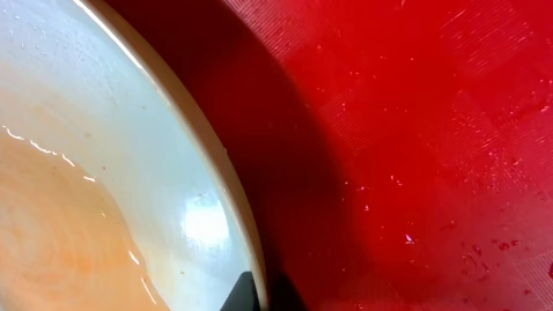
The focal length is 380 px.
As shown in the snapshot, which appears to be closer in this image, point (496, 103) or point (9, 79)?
point (496, 103)

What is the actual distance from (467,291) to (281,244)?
0.04 metres

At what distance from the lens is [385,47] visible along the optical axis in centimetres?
6.9

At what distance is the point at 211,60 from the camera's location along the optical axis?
7.9cm

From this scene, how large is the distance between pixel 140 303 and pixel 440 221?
3.53 inches

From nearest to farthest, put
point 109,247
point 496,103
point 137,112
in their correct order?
1. point 496,103
2. point 137,112
3. point 109,247

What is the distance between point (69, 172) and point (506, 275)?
109 mm

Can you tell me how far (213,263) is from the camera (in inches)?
3.87

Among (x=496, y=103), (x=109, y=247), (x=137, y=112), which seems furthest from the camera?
(x=109, y=247)

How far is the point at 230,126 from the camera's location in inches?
3.30

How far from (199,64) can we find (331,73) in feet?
0.09

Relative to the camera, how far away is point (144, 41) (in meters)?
0.08

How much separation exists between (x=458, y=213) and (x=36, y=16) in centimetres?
10.4

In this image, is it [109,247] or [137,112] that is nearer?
[137,112]

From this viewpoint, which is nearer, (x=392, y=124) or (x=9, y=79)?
(x=392, y=124)

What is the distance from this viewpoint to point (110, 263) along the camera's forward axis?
11.1 centimetres

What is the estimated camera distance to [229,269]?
0.10m

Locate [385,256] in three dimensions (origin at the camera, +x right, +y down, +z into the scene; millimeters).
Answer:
(25, 23, 86)

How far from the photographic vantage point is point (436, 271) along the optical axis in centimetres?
8.3

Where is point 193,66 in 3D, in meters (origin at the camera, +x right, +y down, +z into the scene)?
(-0.018, -0.019, 0.081)

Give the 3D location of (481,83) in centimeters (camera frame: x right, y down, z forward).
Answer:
(3.6, -1.3, 6.6)

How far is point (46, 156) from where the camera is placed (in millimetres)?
103
